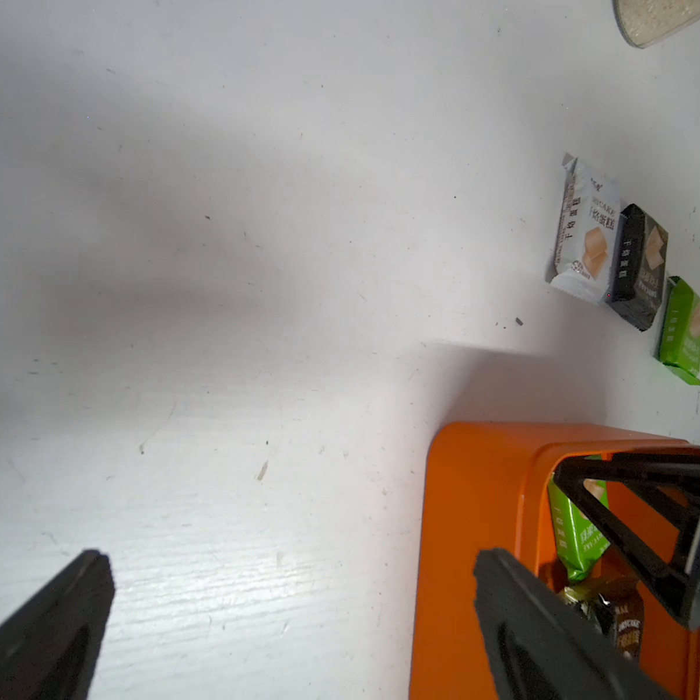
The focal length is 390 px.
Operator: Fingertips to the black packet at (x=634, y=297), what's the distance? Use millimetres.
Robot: I estimate 326 mm.
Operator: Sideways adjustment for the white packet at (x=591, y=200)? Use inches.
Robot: It's 7.8 in to the right.
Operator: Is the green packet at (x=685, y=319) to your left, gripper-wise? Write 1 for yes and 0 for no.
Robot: 0
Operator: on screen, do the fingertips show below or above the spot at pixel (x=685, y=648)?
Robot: The fingertips appear above the spot at pixel (x=685, y=648) in the frame.
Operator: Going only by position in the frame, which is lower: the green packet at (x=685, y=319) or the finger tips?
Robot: The finger tips are lower in the frame.
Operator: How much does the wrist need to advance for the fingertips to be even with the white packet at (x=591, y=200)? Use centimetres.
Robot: I'd say 21.3 cm.
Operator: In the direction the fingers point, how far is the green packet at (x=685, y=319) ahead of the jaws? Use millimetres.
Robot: Around 241 mm forward.
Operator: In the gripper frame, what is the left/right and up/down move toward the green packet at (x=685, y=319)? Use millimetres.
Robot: Go 329 mm to the right and 45 mm down.
